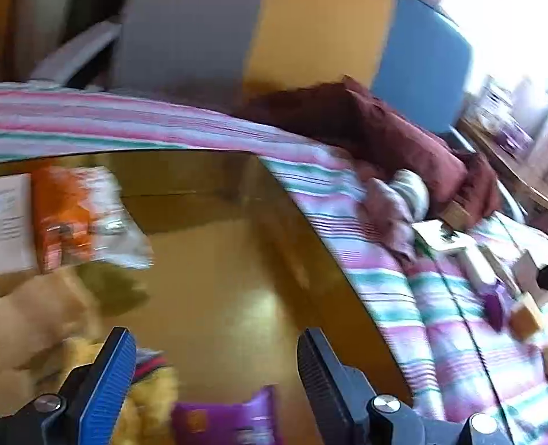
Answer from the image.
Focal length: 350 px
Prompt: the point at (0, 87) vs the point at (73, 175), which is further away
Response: the point at (0, 87)

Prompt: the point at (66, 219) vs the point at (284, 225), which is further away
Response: the point at (284, 225)

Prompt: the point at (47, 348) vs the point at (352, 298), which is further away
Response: the point at (352, 298)

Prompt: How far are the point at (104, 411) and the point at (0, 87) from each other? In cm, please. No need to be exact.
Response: 53cm

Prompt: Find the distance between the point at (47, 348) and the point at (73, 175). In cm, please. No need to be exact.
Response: 13cm

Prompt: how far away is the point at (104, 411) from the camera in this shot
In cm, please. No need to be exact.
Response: 7cm

